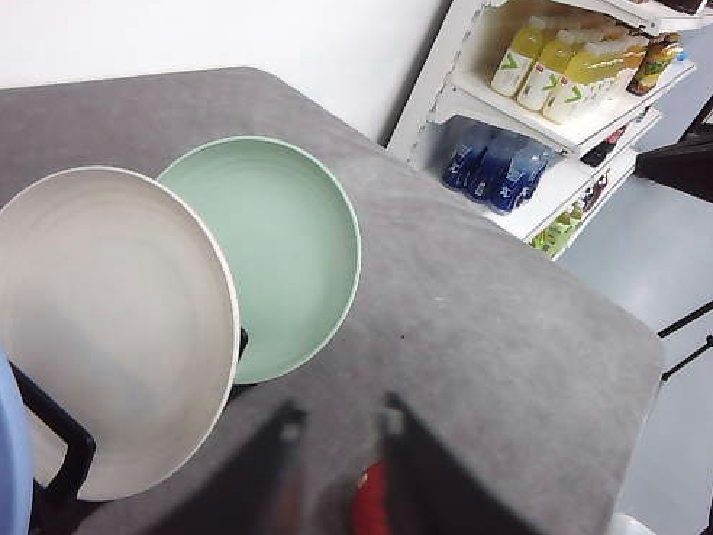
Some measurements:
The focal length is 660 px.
From the camera, how far is the surface at 305,331? Reply in plain English. Answer: The depth is 53 centimeters.
Can you tell how far the surface at 545,418 is from the camera? Reply in plain English. Answer: About 69 centimeters.
how far behind the surface at 348,144, depth-wise, is the surface at 351,81? Reply in plain English. Answer: I'd say 46 centimeters.
I need the actual distance from the surface at 86,225 to the surface at 528,212, not the on-screen one. Reply in plain English. Answer: About 177 centimeters.
The surface at 528,212 — depth? Reply in plain English. Answer: About 205 centimeters from the camera.
Distance to the surface at 534,292 exceeds distance to the surface at 86,225 by how much? Reply in plain English. Answer: Roughly 45 centimeters farther from the camera.
